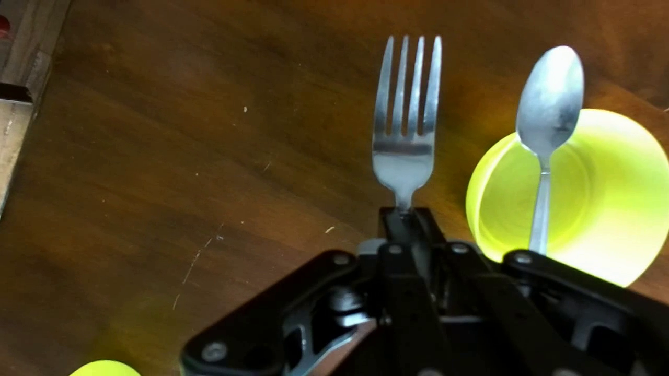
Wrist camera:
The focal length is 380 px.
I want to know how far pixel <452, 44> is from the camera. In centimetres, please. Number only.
24.9

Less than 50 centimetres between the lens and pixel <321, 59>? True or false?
true

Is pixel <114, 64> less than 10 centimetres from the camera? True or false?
false

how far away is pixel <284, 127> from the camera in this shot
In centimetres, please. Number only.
25.3

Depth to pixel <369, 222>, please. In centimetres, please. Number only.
26.9

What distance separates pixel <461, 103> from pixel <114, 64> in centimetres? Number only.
22.4

